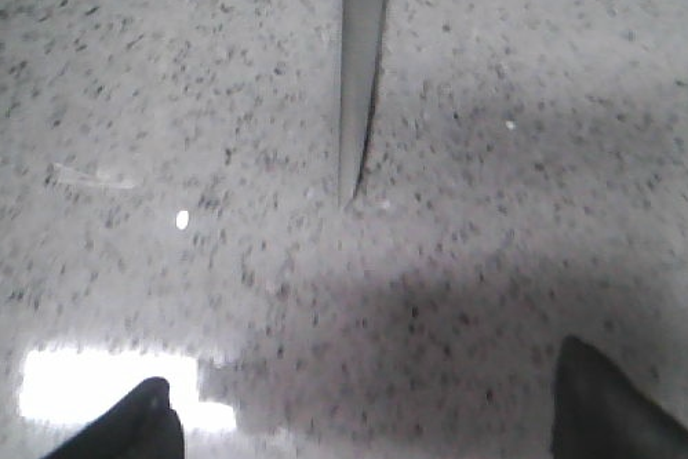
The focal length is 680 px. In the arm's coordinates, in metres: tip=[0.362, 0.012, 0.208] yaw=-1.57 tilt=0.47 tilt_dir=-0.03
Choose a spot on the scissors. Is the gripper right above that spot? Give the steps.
Scissors: at (360, 73)
Spot straight below the gripper: (371, 370)
Offset right in the image: about -0.001 m
Offset up in the image: about 0.094 m
Image right, in the arm's axes = (cos(yaw), sin(yaw)) = (cos(-1.57), sin(-1.57)) = (0.001, -1.000)
Image up, in the arm's axes = (-sin(yaw), cos(yaw)) = (1.000, 0.001)
Move = offset right * image right + offset up * image up = -0.001 * (0.001, -1.000) + 0.094 * (1.000, 0.001) = (0.094, 0.001) m
Goal = tip + move = (0.362, 0.012) + (0.094, 0.001) = (0.456, 0.013) m
Length of the move = sqrt(0.094^2 + 0.001^2) = 0.094 m
Lined up (within 0.02 m)? 0.094 >= 0.02, so no
